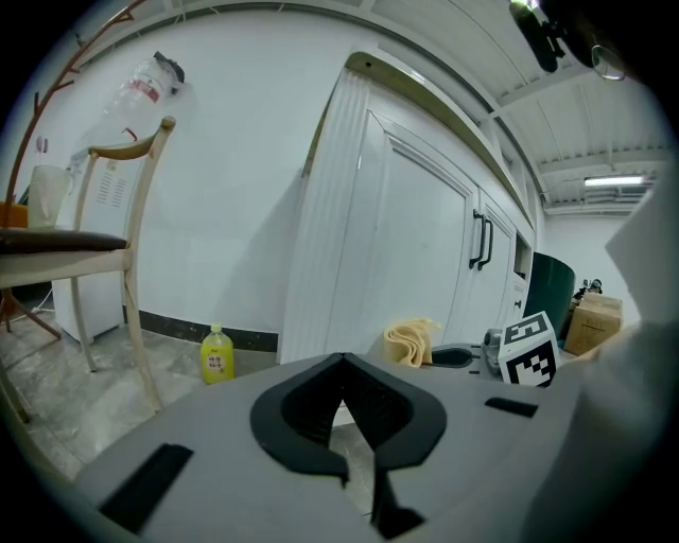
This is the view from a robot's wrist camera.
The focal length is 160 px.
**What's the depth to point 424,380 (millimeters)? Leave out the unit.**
67

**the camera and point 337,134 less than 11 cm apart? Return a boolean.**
false

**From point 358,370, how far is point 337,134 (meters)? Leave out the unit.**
0.242

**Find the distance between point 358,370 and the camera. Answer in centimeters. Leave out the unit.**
8.5

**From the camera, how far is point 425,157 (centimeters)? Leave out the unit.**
20.8

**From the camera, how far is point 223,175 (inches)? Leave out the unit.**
18.1

